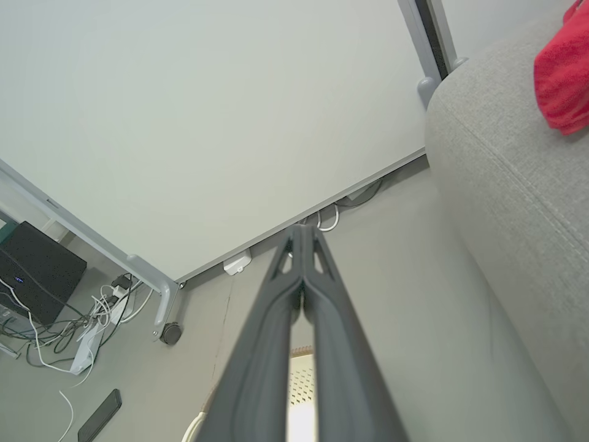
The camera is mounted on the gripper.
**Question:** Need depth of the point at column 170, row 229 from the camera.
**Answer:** 0.882 m.

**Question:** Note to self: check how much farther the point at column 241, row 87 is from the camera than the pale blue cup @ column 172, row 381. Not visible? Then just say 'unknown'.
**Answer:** unknown

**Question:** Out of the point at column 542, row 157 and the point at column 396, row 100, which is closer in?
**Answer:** The point at column 542, row 157.

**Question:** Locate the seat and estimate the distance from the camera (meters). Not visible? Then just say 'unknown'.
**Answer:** column 558, row 245, 0.191 m

